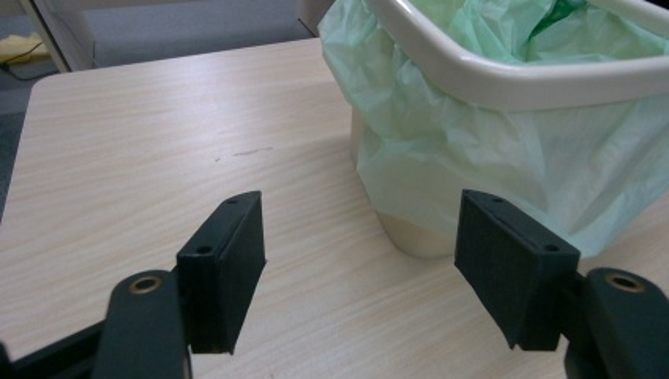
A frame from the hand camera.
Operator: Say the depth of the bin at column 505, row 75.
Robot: 13 cm.
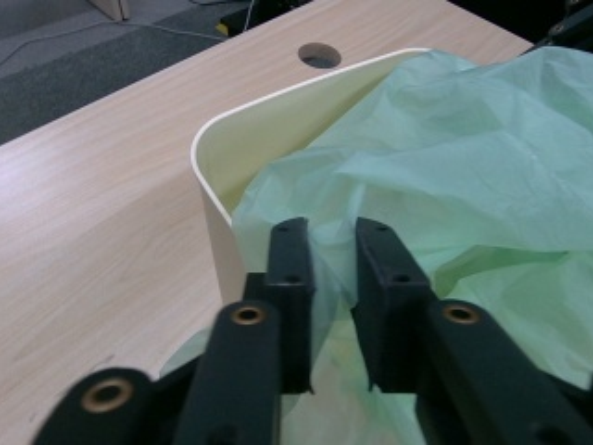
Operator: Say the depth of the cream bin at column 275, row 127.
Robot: 18 cm.
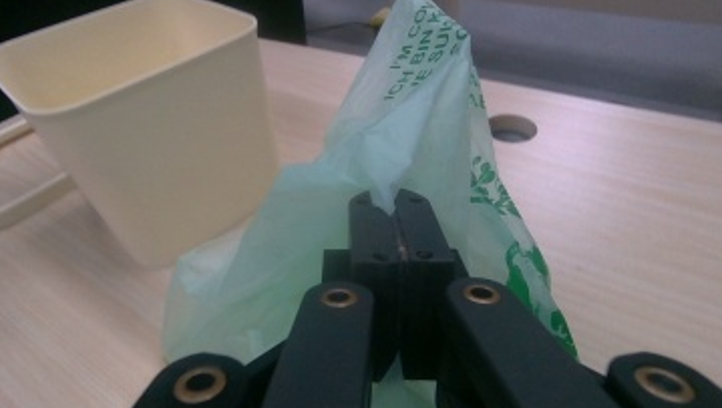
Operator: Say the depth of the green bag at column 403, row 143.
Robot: 14 cm.
